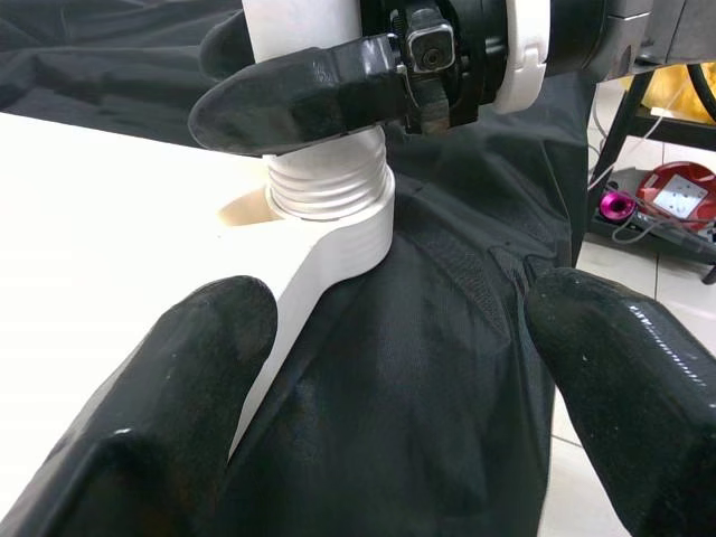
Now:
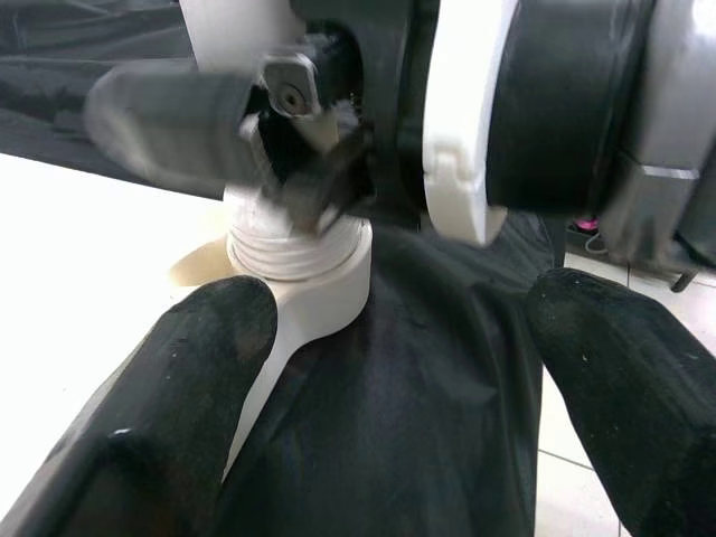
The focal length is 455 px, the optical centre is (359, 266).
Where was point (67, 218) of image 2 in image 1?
[116, 186]
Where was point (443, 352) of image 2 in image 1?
[460, 307]
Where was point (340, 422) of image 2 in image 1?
[363, 364]
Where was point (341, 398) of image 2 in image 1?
[364, 345]
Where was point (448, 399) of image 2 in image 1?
[463, 347]
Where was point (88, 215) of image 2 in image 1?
[135, 183]
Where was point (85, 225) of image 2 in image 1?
[132, 192]
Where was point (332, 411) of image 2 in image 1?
[356, 355]
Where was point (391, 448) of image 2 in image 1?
[409, 387]
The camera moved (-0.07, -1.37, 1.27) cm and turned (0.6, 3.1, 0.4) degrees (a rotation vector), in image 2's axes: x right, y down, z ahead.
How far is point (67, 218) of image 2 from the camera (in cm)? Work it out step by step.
Match in image 1: (116, 186)
Lens distortion: small
With the camera's turn undone = (116, 186) rotated by (-0.6, -3.1, -0.4) degrees = (83, 190)
Parallax in y = 190 - 218 = -28 px
Pixels from centre = 190 - 266 = -76 px
Depth = (focal length · move down - pixels from centre · move ahead) / parallax = (455 · (-1.37) - (-76) · 1.27) / (-28) = (-623.35 - (-96.52)) / (-28) = -526.83 / (-28) = 18.8 cm
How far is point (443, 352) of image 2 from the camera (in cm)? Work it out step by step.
Match in image 1: (460, 307)
Lens distortion: small
With the camera's turn undone = (460, 307) rotated by (-0.6, -3.1, -0.4) degrees = (435, 311)
Parallax in y = 311 - 352 = -41 px
Pixels from centre = 311 - 266 = 45 px
Depth = (focal length · move down - pixels from centre · move ahead) / parallax = (455 · (-1.37) - 45 · 1.27) / (-41) = (-623.35 - 57.15) / (-41) = -680.5 / (-41) = 16.6 cm
